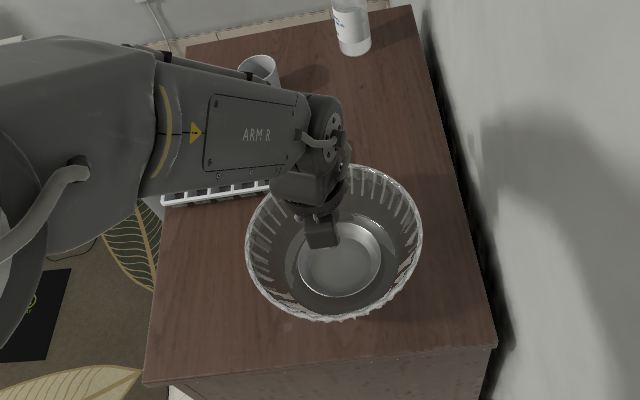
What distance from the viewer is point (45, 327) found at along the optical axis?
1.396 metres

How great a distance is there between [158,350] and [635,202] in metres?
0.557

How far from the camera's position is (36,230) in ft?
0.529

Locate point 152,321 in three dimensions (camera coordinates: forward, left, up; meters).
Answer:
(0.678, 0.214, -0.155)

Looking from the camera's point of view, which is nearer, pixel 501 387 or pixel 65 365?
pixel 501 387

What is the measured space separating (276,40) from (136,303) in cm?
81.7

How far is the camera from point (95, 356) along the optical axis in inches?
52.22

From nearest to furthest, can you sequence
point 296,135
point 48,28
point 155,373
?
point 296,135
point 155,373
point 48,28

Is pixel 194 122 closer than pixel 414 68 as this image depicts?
Yes

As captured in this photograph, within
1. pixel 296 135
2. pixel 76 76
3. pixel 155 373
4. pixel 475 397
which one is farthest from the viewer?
pixel 475 397

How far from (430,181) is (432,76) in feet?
1.073

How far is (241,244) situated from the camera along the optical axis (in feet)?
2.360

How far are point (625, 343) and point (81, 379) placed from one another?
1298mm

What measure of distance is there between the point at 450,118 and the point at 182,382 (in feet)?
1.792

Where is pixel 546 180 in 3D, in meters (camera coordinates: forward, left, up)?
(0.408, -0.174, 0.015)

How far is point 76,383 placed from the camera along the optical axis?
1.295m

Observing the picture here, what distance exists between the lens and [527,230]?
0.484 meters

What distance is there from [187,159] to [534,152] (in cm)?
28.5

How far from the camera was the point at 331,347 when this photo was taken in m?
0.617

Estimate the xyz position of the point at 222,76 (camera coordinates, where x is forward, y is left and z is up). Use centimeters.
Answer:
(30.1, 5.5, 7.0)

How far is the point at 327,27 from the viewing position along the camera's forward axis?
3.100 feet

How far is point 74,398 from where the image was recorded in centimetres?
127.4

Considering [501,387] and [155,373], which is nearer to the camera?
[155,373]
